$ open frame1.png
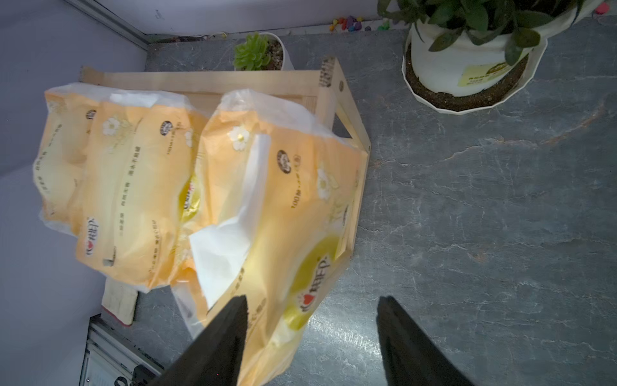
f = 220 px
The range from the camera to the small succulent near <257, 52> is thirty-two centimetres.
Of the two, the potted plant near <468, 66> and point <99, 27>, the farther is point <99, 27>.
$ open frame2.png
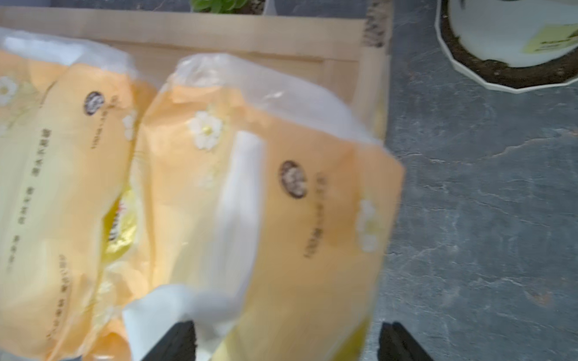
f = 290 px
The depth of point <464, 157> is thirty-one centimetres.
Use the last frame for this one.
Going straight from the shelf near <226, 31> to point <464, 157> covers twenty-seven centimetres.
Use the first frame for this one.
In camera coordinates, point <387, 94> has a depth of thirty-five centimetres.
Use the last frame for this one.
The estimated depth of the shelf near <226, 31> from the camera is fifteen centimetres.
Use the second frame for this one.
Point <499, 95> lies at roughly thirty centimetres from the camera.
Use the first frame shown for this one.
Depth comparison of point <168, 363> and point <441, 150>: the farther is point <168, 363>.
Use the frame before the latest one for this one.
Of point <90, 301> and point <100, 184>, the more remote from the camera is point <90, 301>.
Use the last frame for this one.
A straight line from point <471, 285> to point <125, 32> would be thirty-six centimetres long.
